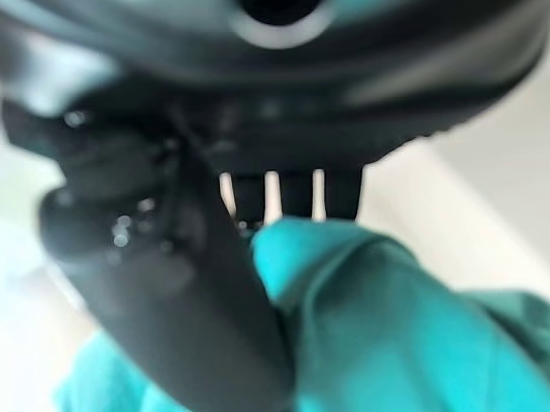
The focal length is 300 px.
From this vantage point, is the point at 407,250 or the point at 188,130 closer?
the point at 188,130

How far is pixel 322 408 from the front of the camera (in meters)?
0.079

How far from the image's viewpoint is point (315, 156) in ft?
0.265

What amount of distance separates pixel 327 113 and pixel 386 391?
0.072m

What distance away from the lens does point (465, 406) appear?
70mm

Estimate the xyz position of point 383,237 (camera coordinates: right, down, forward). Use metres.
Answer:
(0.038, 0.011, 0.103)

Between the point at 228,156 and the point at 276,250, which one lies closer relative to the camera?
the point at 228,156

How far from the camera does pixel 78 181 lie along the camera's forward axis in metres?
0.058

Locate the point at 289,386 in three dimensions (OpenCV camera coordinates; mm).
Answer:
(4, 49, 80)

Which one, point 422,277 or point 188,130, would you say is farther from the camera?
point 422,277

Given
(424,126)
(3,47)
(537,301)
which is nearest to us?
(3,47)

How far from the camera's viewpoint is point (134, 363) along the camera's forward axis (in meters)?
0.068

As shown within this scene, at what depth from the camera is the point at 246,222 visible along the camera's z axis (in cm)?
15.0

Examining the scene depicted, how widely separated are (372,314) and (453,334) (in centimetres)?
2.1

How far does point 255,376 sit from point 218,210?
0.140 ft

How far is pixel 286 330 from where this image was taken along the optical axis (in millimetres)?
87

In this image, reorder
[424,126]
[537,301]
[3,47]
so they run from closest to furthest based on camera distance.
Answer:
[3,47]
[424,126]
[537,301]

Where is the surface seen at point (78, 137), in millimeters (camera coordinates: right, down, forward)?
(-35, -12, 57)

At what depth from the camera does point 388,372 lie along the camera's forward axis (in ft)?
0.257

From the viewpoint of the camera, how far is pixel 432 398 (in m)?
0.074

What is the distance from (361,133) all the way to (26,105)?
63 millimetres

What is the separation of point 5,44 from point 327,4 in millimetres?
50

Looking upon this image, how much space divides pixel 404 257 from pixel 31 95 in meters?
0.099
